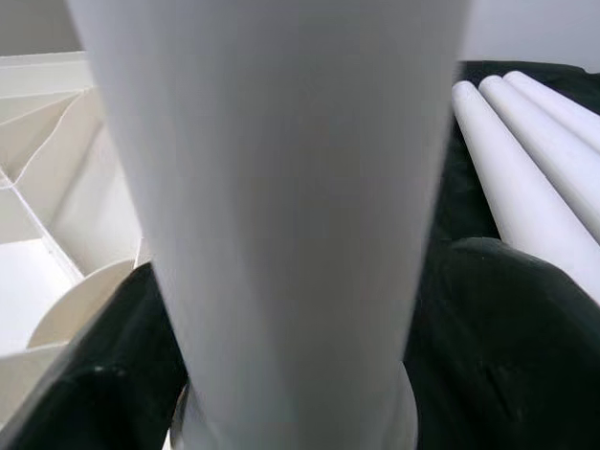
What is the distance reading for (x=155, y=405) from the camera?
62mm

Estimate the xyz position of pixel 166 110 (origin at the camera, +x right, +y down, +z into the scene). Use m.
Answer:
(-0.017, -0.014, 0.048)

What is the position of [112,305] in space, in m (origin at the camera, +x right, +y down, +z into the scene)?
(-0.031, 0.014, 0.065)

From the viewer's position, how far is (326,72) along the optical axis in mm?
46

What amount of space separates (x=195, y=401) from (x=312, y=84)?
0.185 feet

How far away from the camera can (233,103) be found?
1.79 inches

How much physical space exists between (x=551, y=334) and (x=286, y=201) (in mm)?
48

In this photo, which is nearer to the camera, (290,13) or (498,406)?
(290,13)

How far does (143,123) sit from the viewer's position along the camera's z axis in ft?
0.17

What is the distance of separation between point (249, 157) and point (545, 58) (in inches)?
19.72

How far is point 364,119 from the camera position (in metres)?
0.05

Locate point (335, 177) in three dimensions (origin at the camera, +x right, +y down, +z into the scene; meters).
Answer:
(0.005, -0.006, 0.052)

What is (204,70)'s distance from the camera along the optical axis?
0.04m

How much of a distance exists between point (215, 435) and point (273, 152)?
4.9 centimetres

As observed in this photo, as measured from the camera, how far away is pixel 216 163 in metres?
0.05

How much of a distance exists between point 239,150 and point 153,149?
0.52 inches

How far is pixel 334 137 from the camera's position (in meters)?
0.05

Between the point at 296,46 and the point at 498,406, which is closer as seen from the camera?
the point at 296,46

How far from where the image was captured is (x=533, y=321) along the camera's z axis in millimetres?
64
